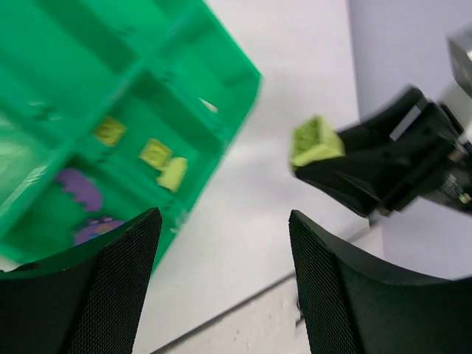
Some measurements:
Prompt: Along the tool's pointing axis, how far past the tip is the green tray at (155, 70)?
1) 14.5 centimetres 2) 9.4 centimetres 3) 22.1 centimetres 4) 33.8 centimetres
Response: 3

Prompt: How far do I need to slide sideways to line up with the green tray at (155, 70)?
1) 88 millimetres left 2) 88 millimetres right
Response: 1

